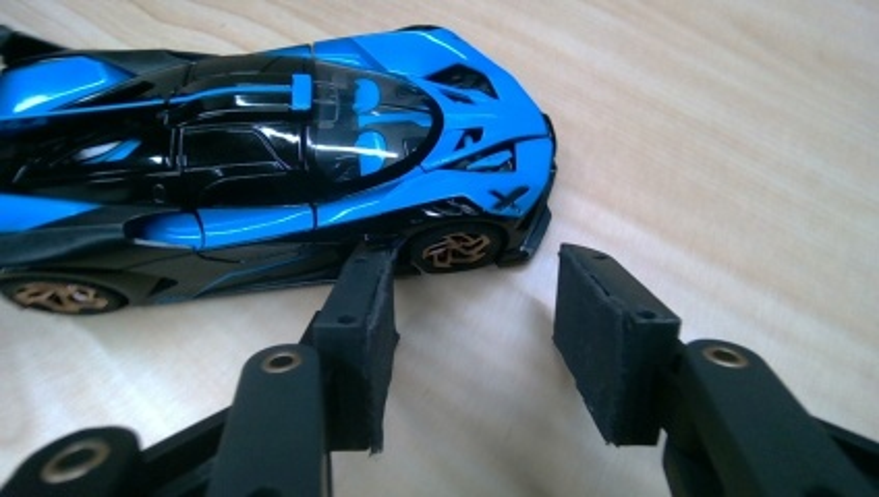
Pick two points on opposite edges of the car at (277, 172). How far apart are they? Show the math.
Actual span ≈ 5.8 cm
Endpoints: (277, 50), (277, 286)
Span in the image = 286 - 50 = 236 px
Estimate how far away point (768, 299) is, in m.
0.118
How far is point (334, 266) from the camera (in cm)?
9.6
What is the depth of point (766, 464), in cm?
4.5
